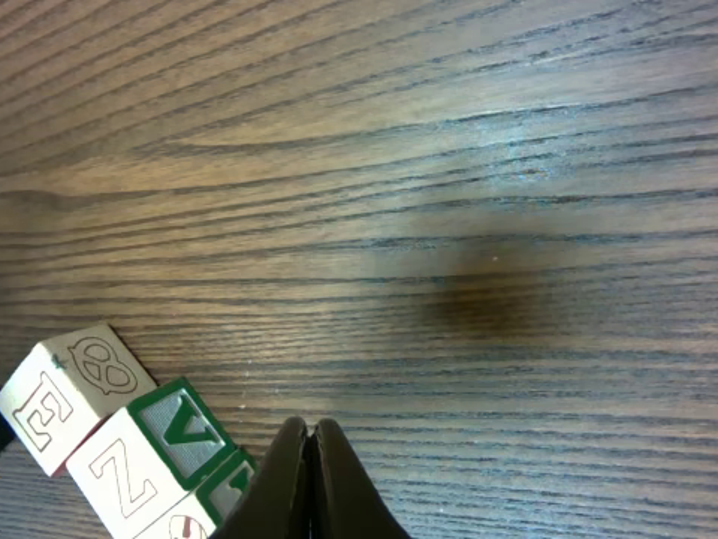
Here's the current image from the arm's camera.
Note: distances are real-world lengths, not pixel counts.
the spot at pixel (141, 268) to the spot at pixel (341, 126) straight line: 3.2 inches.
range delta the spot at pixel (141, 268) minus the spot at pixel (700, 497): 1.2 inches.
3D dist the spot at pixel (401, 51) to the spot at pixel (392, 196): 1.5 inches.
the spot at pixel (341, 126) z distance from camera: 5.5 inches.
